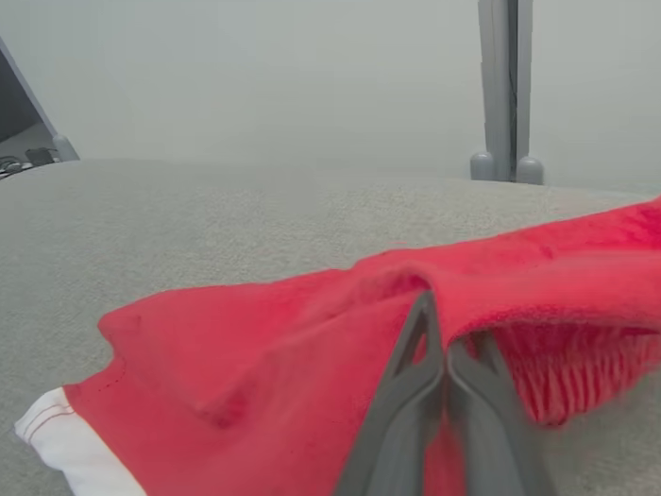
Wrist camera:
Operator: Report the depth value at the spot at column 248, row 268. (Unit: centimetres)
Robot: about 32.9 cm
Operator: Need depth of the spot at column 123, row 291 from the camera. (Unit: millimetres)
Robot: about 344 mm
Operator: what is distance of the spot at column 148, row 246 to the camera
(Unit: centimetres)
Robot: about 39.0 cm
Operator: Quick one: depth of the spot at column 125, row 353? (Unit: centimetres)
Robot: about 27.0 cm
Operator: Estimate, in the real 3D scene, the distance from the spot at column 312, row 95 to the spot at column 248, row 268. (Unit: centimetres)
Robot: about 53.7 cm
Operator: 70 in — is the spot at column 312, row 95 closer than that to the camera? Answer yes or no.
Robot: yes
